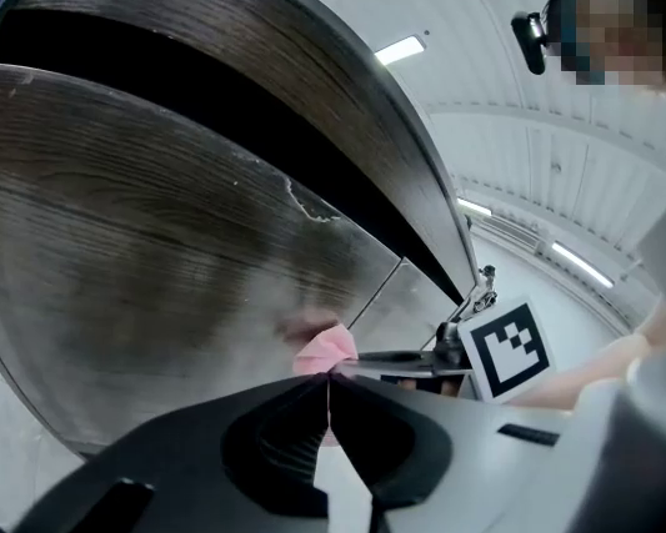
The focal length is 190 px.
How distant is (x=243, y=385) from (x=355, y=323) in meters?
0.15

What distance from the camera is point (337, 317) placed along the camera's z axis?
19.5 cm

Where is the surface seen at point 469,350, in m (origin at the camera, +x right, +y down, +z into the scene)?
(0.094, 0.055, 0.107)

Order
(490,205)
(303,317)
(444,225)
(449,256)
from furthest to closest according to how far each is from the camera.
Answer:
(490,205) → (449,256) → (444,225) → (303,317)

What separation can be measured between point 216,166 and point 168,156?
0.02 m

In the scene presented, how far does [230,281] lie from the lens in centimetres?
11.3

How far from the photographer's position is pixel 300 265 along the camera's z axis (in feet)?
0.45

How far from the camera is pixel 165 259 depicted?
0.276ft

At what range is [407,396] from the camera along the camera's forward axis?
0.218ft

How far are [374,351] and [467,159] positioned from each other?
3.86 metres

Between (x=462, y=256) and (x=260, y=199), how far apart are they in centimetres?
31.1

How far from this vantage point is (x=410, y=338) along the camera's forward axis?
36.9 centimetres

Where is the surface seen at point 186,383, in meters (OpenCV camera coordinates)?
(-0.140, 0.111, 0.132)

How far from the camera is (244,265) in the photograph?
0.11m

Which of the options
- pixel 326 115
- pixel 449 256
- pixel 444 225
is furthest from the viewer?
pixel 449 256

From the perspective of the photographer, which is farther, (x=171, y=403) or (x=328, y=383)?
(x=171, y=403)

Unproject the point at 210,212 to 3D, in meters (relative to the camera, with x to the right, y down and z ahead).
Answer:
(-0.064, -0.030, 0.088)

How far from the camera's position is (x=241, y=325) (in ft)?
0.44

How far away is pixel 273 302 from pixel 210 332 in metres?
0.06

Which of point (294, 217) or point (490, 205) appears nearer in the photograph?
point (294, 217)

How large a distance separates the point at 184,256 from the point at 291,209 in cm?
6.9

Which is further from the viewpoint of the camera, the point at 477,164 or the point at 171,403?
the point at 477,164

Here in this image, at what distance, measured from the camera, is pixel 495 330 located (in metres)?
0.10
